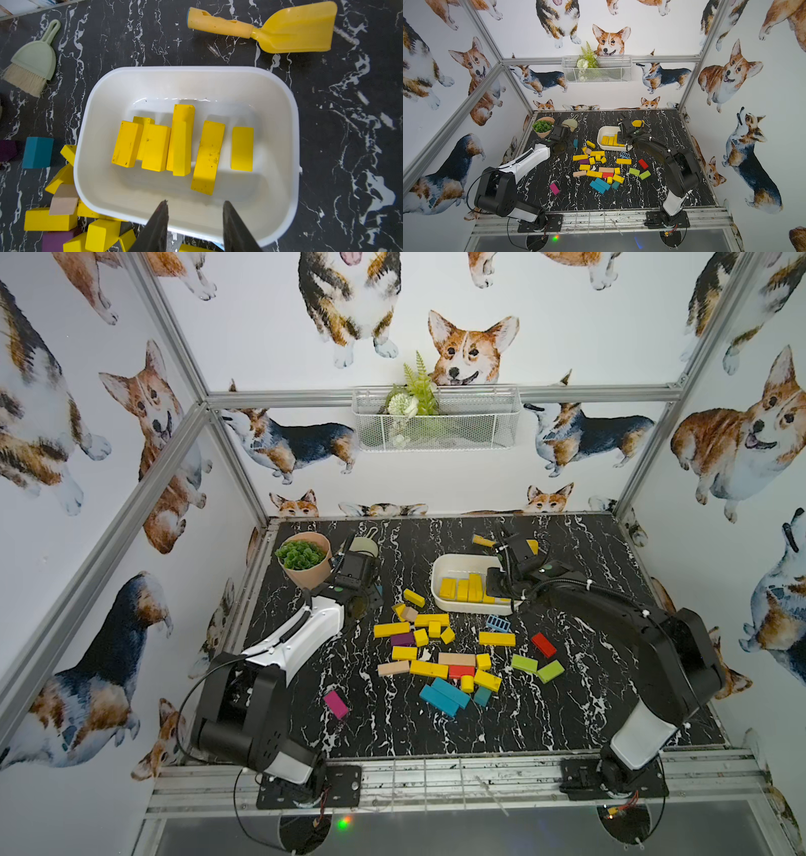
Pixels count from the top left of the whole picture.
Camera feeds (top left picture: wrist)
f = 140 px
Operator: Does the end effector have to travel left to line up with the pale green brush at x=33, y=63? Return a boolean.
Robot: true
Operator: Would moving the gripper 350 mm in its pointing direction leave it still before the pale green brush at x=33, y=63? Return a boolean.
Robot: false
Operator: Describe the move, relative to the hand, that would put the fingertips at the yellow toy shovel at x=294, y=28. Tell me briefly.
Robot: Estimate: 139 mm right, 116 mm up and 175 mm forward.
Operator: in gripper-cam coordinates, is the pale green brush at x=33, y=63 an up move or a down move? Tell me briefly.
Robot: Shift up, then it points at the pale green brush at x=33, y=63.
